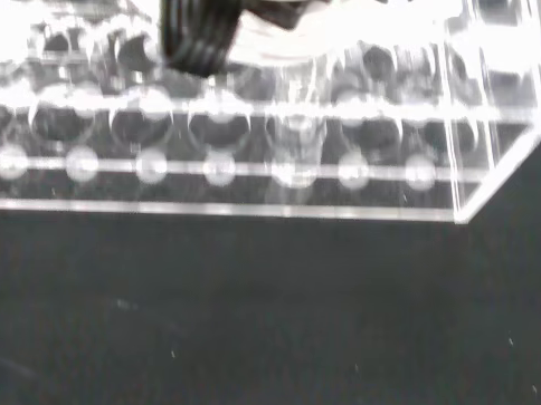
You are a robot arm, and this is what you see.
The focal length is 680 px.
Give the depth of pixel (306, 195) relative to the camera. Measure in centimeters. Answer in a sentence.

Its depth is about 24.2 cm.

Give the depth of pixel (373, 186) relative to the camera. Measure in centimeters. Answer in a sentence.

Its depth is about 24.5 cm.

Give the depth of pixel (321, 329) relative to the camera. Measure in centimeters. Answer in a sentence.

Its depth is about 22.3 cm.

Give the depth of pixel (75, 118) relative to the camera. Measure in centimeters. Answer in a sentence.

Its depth is about 23.7 cm.

